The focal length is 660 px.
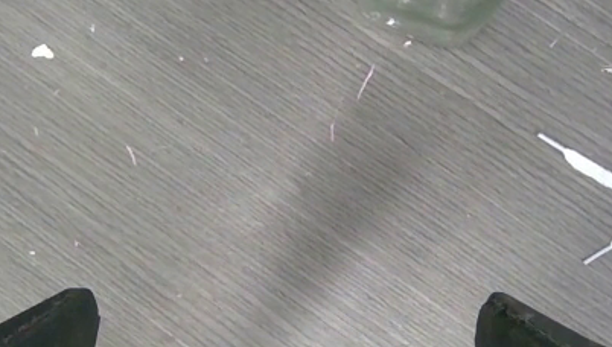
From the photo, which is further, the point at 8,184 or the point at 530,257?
the point at 8,184

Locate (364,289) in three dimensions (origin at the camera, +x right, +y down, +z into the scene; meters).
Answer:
(0.027, 0.054, 0.303)

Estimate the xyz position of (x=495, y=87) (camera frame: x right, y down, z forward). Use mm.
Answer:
(83, -37, 295)

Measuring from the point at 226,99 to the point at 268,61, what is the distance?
26 millimetres

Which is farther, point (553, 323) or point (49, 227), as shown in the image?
point (49, 227)

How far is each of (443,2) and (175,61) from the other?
123 mm

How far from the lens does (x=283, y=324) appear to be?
0.307m

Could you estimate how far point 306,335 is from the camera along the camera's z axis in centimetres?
30.6

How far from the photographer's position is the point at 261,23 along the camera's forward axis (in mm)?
305

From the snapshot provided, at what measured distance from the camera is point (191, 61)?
30.8cm

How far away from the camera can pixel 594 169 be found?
0.290 m

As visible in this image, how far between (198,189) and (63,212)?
0.068 metres

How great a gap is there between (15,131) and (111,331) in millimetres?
107

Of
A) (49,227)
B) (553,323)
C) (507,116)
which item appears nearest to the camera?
(553,323)

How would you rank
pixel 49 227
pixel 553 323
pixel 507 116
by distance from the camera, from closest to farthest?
pixel 553 323 < pixel 507 116 < pixel 49 227

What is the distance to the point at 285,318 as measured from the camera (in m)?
0.307

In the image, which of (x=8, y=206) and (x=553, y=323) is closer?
(x=553, y=323)

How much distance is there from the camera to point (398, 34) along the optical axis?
0.299 meters

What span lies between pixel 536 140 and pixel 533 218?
0.034 meters

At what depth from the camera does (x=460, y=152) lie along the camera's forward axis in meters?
0.298

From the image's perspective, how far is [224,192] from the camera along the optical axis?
0.308 metres

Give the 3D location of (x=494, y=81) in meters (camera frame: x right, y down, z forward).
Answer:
(0.083, -0.040, 0.295)

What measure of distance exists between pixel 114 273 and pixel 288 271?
85mm
